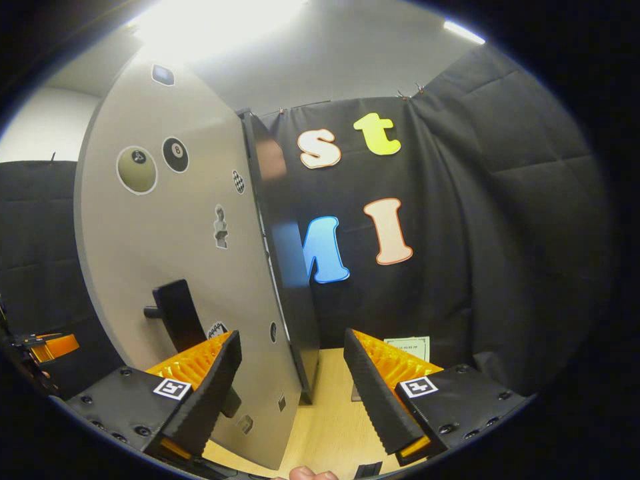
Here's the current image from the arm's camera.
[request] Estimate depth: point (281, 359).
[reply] That's 360 mm.
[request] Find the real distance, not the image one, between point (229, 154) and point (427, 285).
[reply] It's about 905 mm.
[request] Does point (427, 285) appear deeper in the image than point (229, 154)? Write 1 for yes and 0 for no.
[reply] 1
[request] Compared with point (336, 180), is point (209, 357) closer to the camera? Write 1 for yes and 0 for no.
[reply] 1
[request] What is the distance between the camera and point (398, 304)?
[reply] About 860 mm.
